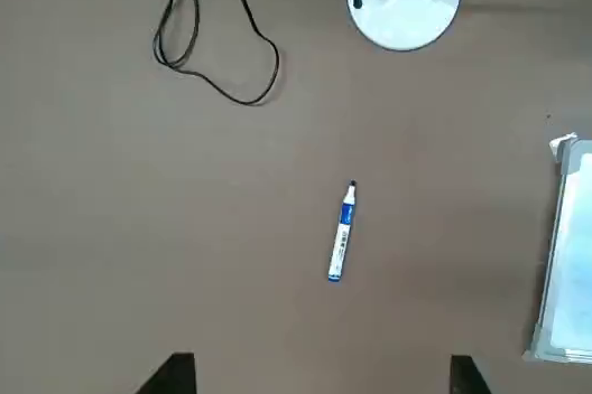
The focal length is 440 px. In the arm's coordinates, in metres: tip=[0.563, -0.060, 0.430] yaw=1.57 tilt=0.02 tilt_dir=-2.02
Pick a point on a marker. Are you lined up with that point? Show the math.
Marker: at (343, 231)
Going straight down, the gripper lands at: (353, 221)
Error right in the image: about -0.013 m
Error up in the image: about -0.012 m
Image right, in the arm's axes = (cos(yaw), sin(yaw)) = (cos(1.57), sin(1.57)) = (0.001, 1.000)
Image up, in the arm's axes = (-sin(yaw), cos(yaw)) = (-1.000, 0.001)
Move = error right * image right + error up * image up = -0.013 * (0.001, 1.000) + (-0.012) * (-1.000, 0.001) = (0.012, -0.013) m
New position = tip + move = (0.563, -0.060) + (0.012, -0.013) = (0.575, -0.073) m
Length of the move = sqrt(0.012^2 + (-0.013)^2) = 0.018 m
Lined up (within 0.02 m)? 0.018 < 0.02, so yes
